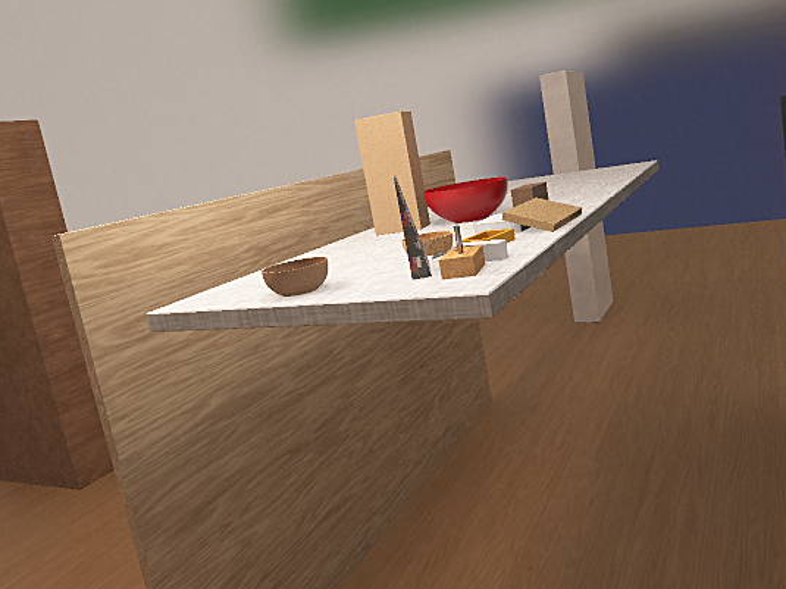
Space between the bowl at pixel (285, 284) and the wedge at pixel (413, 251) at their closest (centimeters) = 11.4
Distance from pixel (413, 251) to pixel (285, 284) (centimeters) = 18.0
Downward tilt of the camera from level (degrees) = 12
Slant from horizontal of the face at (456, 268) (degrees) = 90
